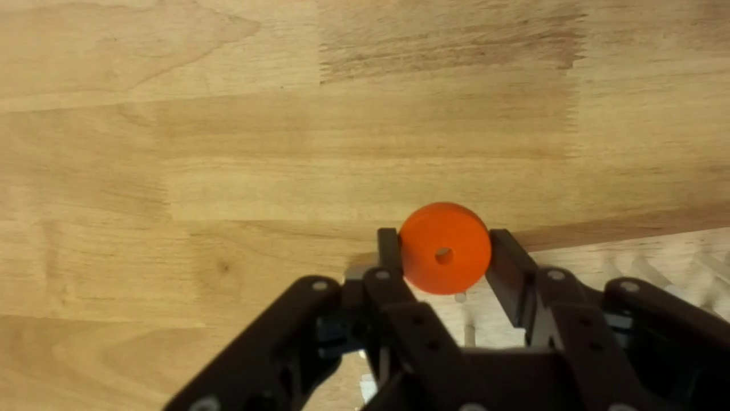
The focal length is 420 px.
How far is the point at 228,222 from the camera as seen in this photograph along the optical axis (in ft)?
0.886

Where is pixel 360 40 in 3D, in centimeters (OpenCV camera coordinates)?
(-0.4, -9.1, 22.7)

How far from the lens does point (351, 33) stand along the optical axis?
22.8cm

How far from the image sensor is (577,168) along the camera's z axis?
0.216 m

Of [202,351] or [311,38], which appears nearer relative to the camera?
[311,38]

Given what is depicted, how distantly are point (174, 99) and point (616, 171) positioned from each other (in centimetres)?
25.5

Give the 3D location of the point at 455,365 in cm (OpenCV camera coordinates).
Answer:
(1.7, 3.0, 8.1)

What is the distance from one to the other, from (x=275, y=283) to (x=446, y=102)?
15.5 cm

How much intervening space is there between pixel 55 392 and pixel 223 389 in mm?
362

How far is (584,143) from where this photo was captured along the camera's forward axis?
213 mm

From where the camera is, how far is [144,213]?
0.284 meters

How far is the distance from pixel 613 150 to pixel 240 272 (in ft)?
0.751

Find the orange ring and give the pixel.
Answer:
[447,229]

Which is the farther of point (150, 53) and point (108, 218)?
point (108, 218)

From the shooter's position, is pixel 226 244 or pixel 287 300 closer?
pixel 287 300

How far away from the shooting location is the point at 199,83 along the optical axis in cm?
25.4

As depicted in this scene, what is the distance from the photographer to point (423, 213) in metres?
0.162

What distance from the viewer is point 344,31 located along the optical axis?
22.8 centimetres
